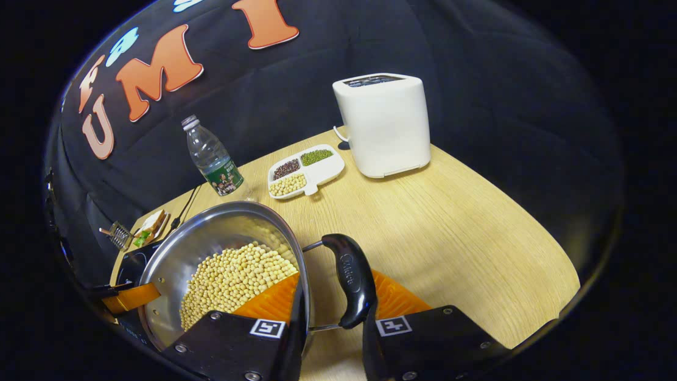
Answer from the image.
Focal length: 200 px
| 3D distance between pixel (465, 86) and pixel (360, 66) | 14 in |
| 3D distance between pixel (431, 179) and pixel (349, 129) | 6 in |
| 3D distance between pixel (192, 80) and pixel (442, 131) | 34 in |
| pixel (465, 86) distance from viewpoint | 17 in |
